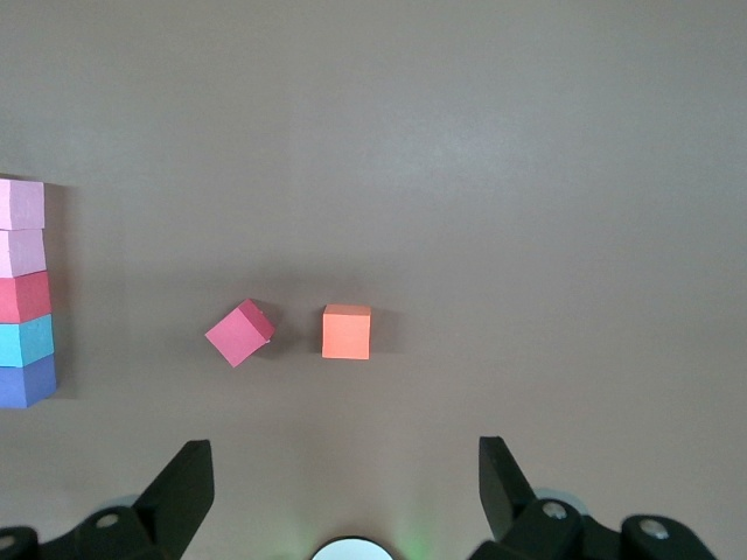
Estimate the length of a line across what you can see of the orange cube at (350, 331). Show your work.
Physical span ~ 5.9 cm
Endpoints: (324, 331), (369, 332)
Span in the image = sqrt((369 - 324)**2 + (332 - 331)**2) = 45 px
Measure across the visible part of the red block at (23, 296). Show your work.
Physical span ~ 5.8 cm
Endpoints: (21, 277), (26, 320)
Span in the image = sqrt((26 - 21)**2 + (320 - 277)**2) = 43 px
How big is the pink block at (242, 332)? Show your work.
Physical span ~ 7.3 cm
Endpoints: (220, 351), (263, 315)
Span in the image = sqrt((263 - 220)**2 + (351 - 315)**2) = 56 px
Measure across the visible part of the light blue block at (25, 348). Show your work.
Physical span ~ 5.7 cm
Endpoints: (24, 323), (27, 365)
Span in the image = sqrt((27 - 24)**2 + (365 - 323)**2) = 42 px
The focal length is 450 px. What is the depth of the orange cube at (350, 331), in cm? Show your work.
Distance = focal length * physical span / span in the image = 450 * 5.9 / 45 = 59.0 cm
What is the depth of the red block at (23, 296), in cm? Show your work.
Distance = focal length * physical span / span in the image = 450 * 5.8 / 43 = 60.7 cm
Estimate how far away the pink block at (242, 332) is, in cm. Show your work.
Distance = focal length * physical span / span in the image = 450 * 7.3 / 56 = 58.7 cm
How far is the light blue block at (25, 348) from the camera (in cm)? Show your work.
Distance = focal length * physical span / span in the image = 450 * 5.7 / 42 = 61.1 cm
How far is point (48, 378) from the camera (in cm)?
63.6
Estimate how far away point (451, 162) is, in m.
0.610
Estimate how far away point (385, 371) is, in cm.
66.2
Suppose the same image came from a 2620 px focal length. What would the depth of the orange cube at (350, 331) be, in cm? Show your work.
Distance = focal length * physical span / span in the image = 2620 * 5.9 / 45 = 343.5 cm
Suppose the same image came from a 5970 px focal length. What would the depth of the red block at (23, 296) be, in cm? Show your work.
Distance = focal length * physical span / span in the image = 5970 * 5.8 / 43 = 805.3 cm
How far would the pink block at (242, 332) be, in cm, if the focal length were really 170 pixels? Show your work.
Distance = focal length * physical span / span in the image = 170 * 7.3 / 56 = 22.2 cm
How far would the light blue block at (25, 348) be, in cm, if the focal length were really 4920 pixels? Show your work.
Distance = focal length * physical span / span in the image = 4920 * 5.7 / 42 = 667.7 cm
